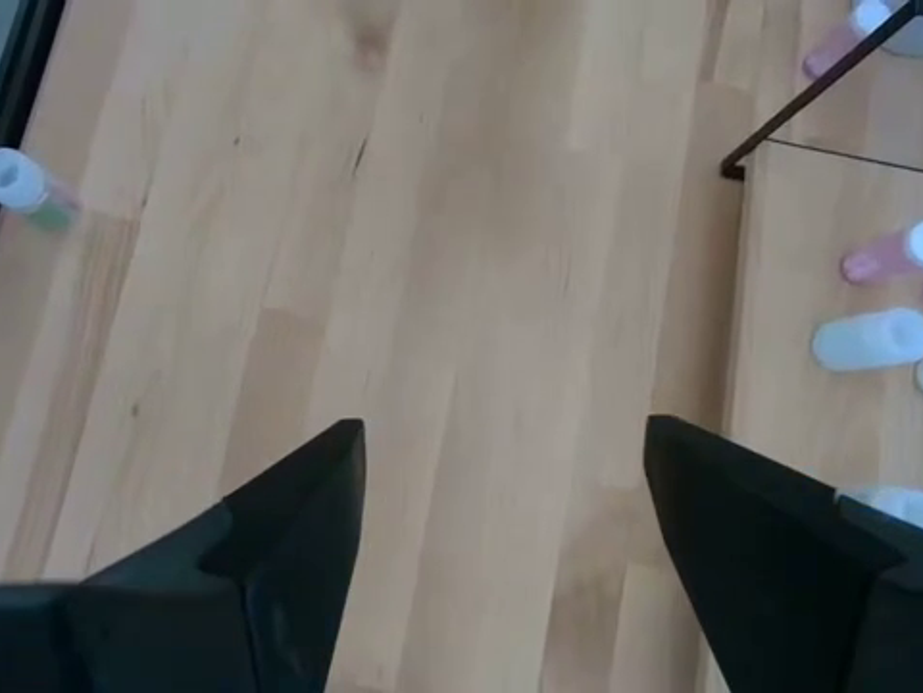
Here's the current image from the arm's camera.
whats the distance gripper tips -> the small white-capped bottle at x=873, y=339
Report lengths in cm. Round it. Return JSON.
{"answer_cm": 35}

How far left or right of the fingertips is the pink bottle at x=912, y=251? Report lengths in cm. Round it. Return JSON. Use signs: + is right.
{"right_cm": 27}

I'd like the distance from the camera to the pink bottle at x=912, y=251. Report lengths in cm. Round it. Return JSON.
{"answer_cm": 36}

